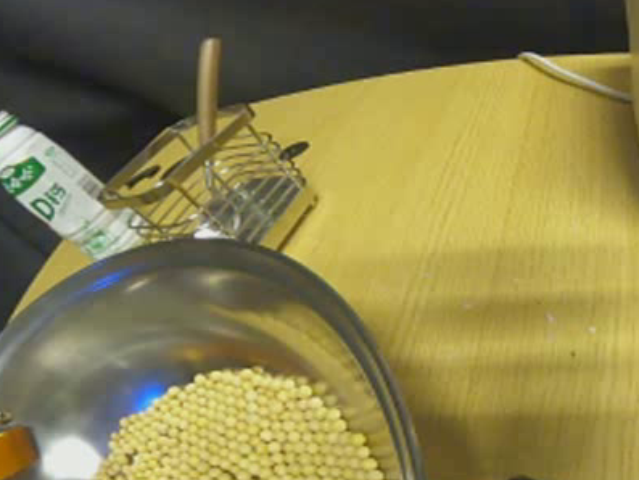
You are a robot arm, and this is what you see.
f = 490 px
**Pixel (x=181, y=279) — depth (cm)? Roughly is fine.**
approximately 22 cm

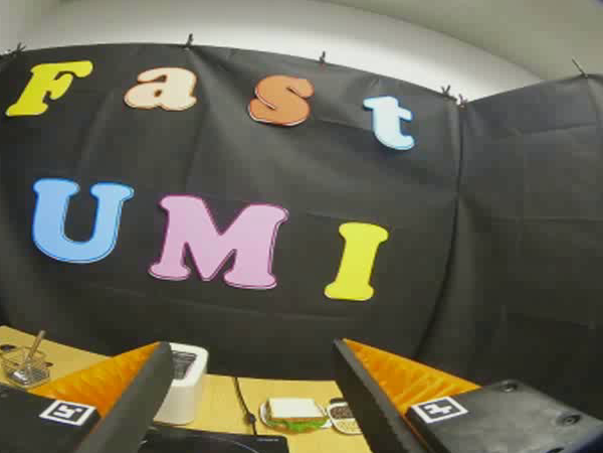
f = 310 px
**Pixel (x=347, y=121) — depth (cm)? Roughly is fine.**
approximately 97 cm

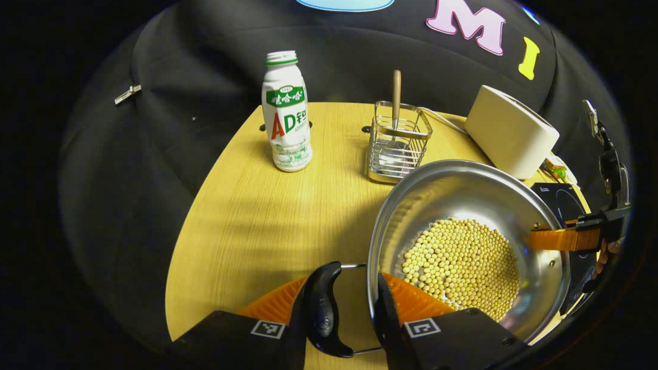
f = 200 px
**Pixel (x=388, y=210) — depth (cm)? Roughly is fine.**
approximately 14 cm

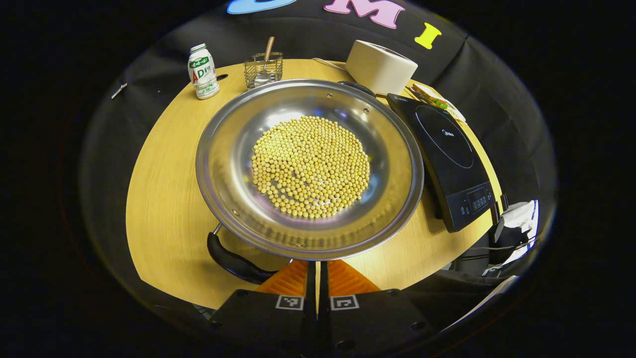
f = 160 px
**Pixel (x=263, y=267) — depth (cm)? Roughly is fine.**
approximately 17 cm

